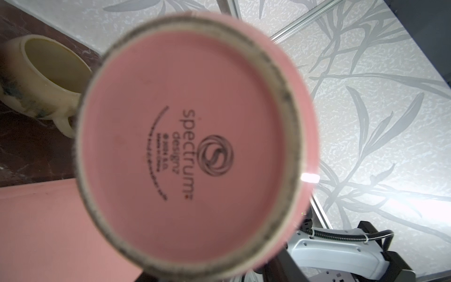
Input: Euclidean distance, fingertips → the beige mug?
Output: 27.8 cm
